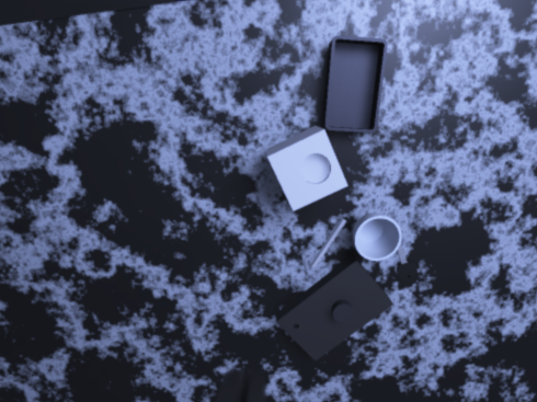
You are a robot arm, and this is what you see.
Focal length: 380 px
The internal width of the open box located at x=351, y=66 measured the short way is 51 mm.
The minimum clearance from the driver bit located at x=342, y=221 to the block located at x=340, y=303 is 18 mm.
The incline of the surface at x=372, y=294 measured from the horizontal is 0°.
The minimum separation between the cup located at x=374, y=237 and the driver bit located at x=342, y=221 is 11 mm.
